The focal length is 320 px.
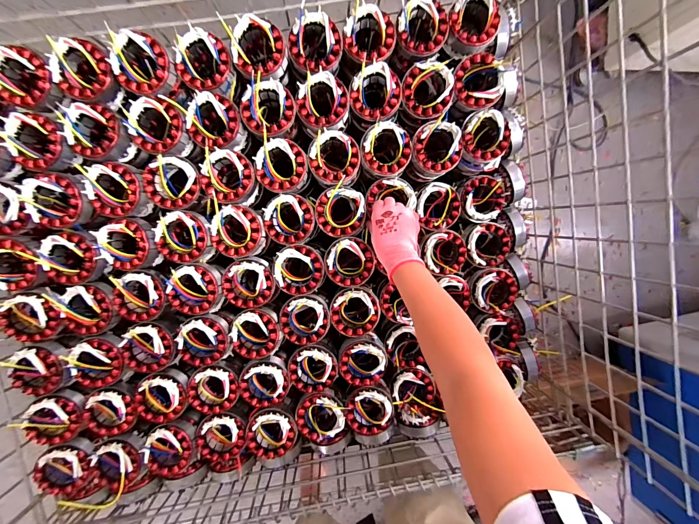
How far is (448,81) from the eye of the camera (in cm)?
51.7

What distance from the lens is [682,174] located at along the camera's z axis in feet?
3.352

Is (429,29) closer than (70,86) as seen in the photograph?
No

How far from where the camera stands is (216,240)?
531mm

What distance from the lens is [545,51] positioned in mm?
952

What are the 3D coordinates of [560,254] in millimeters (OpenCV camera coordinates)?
(672, -23, 1012)

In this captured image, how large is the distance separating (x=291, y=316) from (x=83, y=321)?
0.342 m

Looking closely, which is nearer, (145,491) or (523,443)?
(523,443)

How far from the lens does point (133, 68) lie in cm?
50.6

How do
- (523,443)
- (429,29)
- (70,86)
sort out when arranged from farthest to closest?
(429,29), (70,86), (523,443)

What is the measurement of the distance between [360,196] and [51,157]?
478 millimetres

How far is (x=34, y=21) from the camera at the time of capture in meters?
0.431

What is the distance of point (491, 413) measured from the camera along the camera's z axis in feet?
0.935

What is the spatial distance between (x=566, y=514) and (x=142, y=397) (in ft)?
1.991

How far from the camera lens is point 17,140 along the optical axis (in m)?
0.487

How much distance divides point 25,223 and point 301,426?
563 mm

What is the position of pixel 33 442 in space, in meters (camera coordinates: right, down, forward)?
(-0.531, 0.303, 0.534)

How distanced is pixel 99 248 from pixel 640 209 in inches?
57.42

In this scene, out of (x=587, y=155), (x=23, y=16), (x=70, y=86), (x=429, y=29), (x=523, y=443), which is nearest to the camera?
(x=523, y=443)

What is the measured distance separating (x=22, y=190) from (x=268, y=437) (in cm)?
56.1

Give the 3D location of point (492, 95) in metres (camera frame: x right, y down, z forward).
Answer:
(0.238, -0.276, 0.527)

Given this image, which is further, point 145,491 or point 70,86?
point 145,491

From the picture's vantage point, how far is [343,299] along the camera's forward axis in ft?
1.808
